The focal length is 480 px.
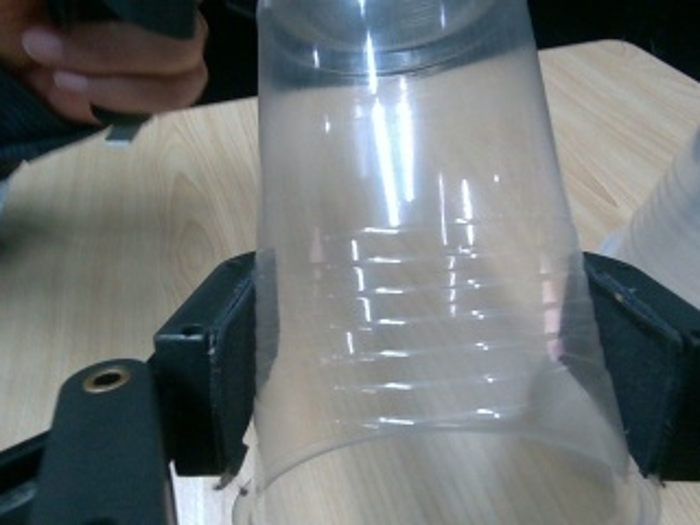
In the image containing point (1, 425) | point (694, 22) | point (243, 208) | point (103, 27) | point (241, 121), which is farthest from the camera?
point (694, 22)

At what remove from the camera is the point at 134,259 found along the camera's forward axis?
29.6 centimetres

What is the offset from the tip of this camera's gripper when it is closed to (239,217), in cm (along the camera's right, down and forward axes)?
(-8.7, -3.8, 20.9)

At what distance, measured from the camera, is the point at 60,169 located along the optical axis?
36.2 cm

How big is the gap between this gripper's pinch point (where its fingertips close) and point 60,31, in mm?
148

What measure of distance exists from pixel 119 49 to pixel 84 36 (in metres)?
0.012

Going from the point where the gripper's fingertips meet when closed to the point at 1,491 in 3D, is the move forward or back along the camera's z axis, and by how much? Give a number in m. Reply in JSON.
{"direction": "back", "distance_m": 0.049}

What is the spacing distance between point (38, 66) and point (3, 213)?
0.193 metres

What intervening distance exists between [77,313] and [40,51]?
15.1cm

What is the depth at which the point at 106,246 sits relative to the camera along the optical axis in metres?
0.305

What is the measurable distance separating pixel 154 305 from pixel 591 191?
29.7cm

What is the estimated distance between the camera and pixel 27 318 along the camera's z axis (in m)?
0.267

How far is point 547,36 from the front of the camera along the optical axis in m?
1.112

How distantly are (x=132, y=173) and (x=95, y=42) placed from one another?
0.701ft

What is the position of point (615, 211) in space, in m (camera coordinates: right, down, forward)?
(0.181, -0.035, 0.314)

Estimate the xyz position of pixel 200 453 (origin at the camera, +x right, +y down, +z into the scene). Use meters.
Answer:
(-0.022, 0.028, 0.070)

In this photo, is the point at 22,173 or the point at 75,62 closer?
the point at 75,62

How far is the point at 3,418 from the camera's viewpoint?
0.227 m

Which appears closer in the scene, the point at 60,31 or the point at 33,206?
the point at 60,31

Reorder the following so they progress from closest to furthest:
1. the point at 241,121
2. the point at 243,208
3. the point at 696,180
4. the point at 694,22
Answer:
the point at 696,180, the point at 243,208, the point at 241,121, the point at 694,22

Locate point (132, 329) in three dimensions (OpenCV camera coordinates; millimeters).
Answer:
(-117, 36, 260)

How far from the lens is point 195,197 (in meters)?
0.336

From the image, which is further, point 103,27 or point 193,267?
point 193,267

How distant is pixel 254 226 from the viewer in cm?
31.4

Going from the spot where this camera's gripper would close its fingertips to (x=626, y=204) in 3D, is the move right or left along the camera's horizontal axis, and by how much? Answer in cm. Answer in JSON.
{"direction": "right", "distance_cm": 17.7}

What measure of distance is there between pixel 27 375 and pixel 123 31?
18.0cm

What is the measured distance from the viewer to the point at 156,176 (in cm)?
35.4
